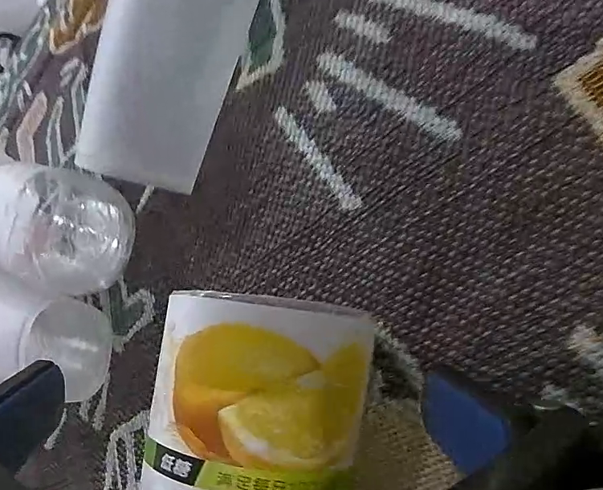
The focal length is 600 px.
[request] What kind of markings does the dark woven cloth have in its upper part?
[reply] It has pale, short stripes running diagonally across the dark weave.
[request] Need the closer of the lemon-print cup at (261,409) and the point at (187,15) to the camera.
[reply] The lemon-print cup
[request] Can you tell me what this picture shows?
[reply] A container printed with yellow citrus fruit sits between dark gripper fingers on a patterned woven cloth, with clear and whitish containers to the left and a plain white object above.
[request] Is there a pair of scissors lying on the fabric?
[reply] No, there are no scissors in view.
